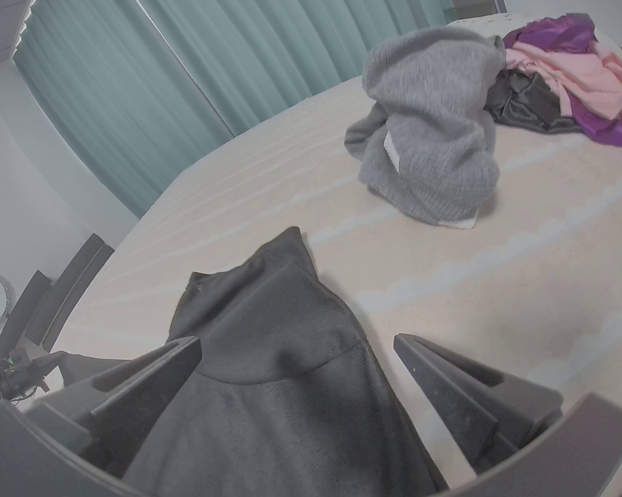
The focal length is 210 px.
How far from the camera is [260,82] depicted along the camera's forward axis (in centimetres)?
102.2

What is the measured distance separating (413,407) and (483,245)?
0.105 metres

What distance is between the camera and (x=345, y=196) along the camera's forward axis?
214mm

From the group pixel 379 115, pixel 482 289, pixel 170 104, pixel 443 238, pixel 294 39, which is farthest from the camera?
pixel 170 104

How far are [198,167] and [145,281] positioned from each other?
79.8cm

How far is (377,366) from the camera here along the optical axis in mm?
94

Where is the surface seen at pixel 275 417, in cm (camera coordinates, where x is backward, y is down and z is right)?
(-10.1, 9.6, -1.8)

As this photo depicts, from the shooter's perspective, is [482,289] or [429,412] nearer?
[429,412]

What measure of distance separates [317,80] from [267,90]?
1.002 ft

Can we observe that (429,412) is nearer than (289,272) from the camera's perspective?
Yes

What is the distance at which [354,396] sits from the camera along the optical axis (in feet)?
0.300

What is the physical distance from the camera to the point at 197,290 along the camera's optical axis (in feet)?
0.591

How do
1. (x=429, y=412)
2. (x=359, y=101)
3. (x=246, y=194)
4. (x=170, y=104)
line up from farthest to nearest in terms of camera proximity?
(x=170, y=104) → (x=359, y=101) → (x=246, y=194) → (x=429, y=412)

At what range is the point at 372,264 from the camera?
14.9 centimetres

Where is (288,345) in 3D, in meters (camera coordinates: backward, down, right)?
(-0.122, 0.059, -0.013)

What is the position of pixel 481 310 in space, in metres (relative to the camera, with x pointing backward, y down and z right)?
(-0.098, 0.035, 0.094)

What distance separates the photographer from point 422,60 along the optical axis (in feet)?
0.438

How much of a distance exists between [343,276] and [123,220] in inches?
107.67

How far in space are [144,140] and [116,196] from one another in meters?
1.012

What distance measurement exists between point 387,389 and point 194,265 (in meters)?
0.265

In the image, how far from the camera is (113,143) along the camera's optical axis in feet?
4.265

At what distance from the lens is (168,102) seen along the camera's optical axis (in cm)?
108.5

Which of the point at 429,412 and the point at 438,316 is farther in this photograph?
the point at 438,316
